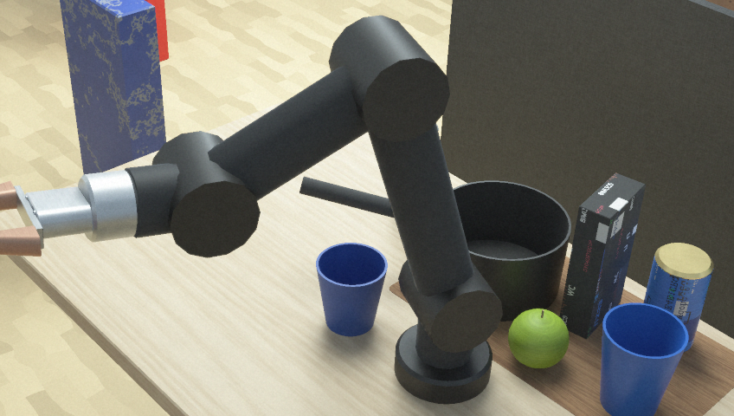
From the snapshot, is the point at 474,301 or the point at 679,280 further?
the point at 679,280

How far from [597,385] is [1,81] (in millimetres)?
2407

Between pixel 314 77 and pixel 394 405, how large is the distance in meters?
2.15

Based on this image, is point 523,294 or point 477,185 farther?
point 477,185

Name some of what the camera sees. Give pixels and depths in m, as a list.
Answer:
- box (601, 253): 1.218 m

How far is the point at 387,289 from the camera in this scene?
135.5 cm

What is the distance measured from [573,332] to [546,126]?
2.152 ft

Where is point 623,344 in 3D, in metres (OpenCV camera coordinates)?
(0.286, 0.152, 1.202)

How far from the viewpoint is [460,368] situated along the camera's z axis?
3.907ft

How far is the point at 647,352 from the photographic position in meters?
1.20

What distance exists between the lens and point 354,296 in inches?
48.55

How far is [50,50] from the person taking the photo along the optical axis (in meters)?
3.32

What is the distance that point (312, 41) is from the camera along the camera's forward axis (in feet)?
11.29

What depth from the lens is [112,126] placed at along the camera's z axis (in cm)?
243.5

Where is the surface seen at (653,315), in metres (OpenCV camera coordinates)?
(0.314, 0.117, 1.180)

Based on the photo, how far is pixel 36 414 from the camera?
2.07 metres

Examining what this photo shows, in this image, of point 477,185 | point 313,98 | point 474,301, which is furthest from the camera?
point 477,185

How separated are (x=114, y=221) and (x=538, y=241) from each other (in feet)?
2.11
